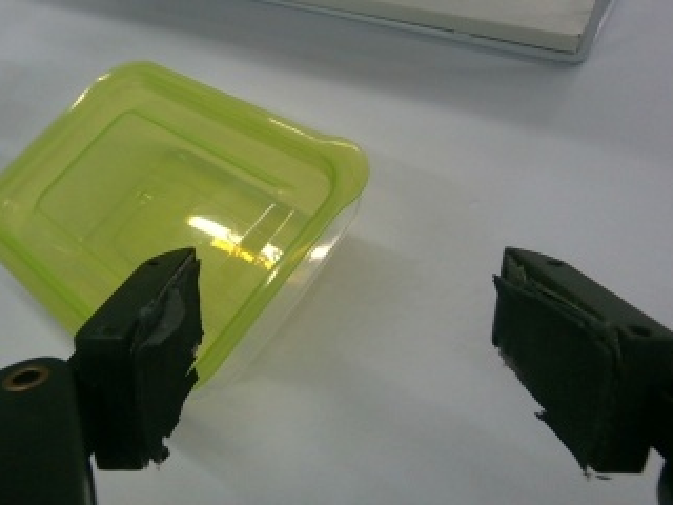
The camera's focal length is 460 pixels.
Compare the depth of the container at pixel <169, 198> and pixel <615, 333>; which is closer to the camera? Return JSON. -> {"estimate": "pixel <615, 333>"}
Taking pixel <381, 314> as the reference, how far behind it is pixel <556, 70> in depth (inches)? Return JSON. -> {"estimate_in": 1.5}
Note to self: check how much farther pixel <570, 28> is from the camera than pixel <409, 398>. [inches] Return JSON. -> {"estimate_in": 1.8}
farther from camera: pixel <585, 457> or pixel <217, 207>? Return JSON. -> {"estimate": "pixel <217, 207>"}
